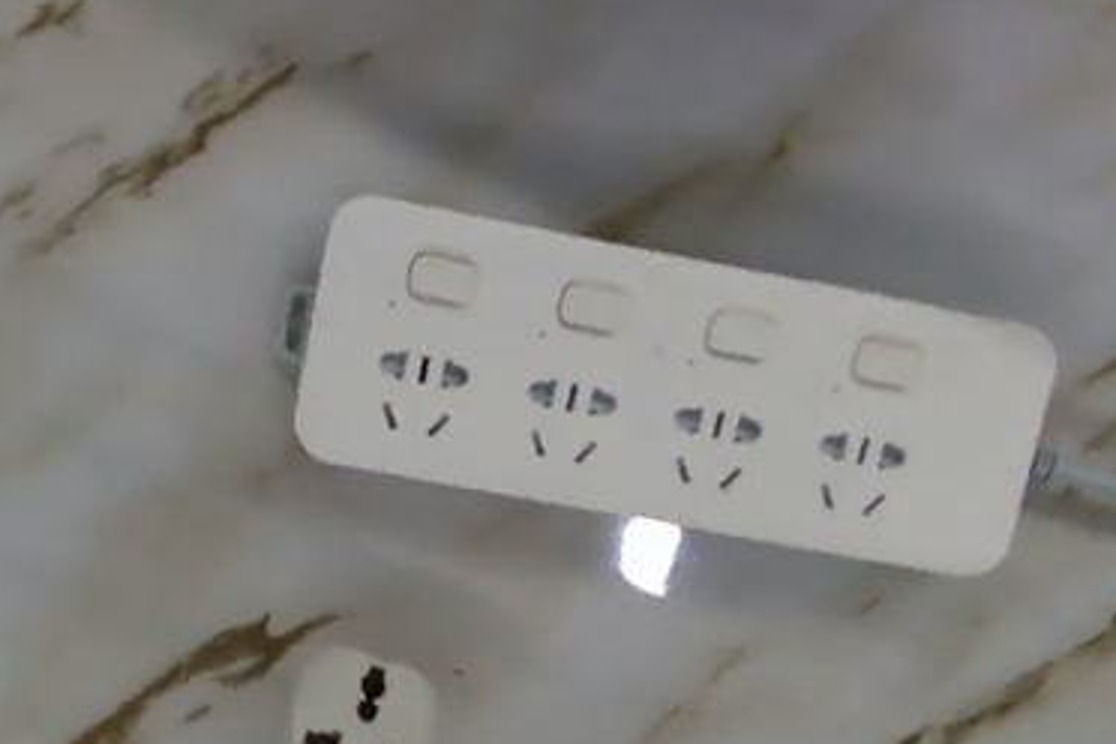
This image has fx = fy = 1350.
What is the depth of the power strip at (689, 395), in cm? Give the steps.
Physical size ≈ 20.6 cm
Edge pixels: (312, 322), (1031, 463)
Size in pixels = sqrt((1031 - 312)^2 + (463 - 322)^2) = 733 px
Depth = focal length * physical size / size in pixels = 1350 * 20.6 / 733 = 37.9 cm
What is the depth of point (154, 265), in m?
0.39
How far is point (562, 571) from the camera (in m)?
0.41
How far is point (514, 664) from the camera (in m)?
0.41
